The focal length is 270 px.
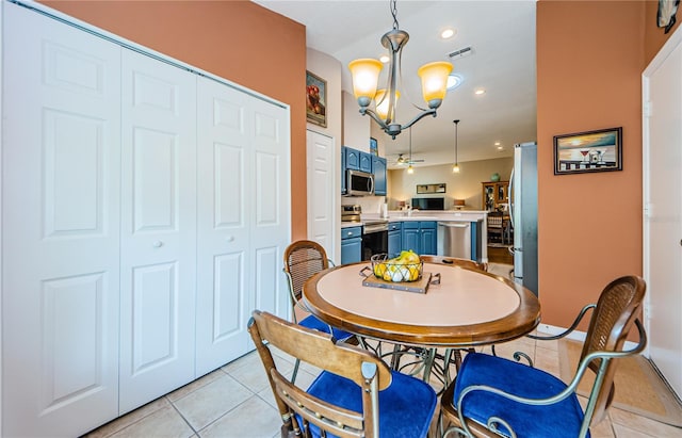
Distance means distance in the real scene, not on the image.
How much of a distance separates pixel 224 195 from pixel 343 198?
2.58 metres

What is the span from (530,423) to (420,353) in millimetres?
796

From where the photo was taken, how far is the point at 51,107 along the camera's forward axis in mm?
1241

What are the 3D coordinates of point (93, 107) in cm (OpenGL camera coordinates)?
(-124, 56, -136)

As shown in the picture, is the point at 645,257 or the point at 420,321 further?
the point at 645,257

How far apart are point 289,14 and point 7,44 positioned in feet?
6.05

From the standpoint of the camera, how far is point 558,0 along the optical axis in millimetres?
2268

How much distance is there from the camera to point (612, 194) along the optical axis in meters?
2.13

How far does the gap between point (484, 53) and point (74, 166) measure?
145 inches

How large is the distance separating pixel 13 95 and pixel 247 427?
6.15 feet

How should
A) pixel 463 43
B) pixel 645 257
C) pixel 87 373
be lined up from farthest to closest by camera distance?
1. pixel 463 43
2. pixel 645 257
3. pixel 87 373

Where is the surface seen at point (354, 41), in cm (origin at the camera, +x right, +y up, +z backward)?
(14, 182, -277)

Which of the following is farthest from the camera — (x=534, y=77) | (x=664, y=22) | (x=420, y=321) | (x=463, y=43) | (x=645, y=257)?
(x=534, y=77)

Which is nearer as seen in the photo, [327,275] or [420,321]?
[420,321]

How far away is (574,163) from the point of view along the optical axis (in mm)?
2229

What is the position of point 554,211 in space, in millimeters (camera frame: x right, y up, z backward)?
(1847, 64, -2346)

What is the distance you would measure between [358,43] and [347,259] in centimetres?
246

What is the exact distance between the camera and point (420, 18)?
7.97 feet

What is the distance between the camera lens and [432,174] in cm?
1044

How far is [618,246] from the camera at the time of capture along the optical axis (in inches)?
83.4

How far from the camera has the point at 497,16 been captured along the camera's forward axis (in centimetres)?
242

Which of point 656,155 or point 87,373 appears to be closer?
point 87,373

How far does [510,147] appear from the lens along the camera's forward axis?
7809 mm
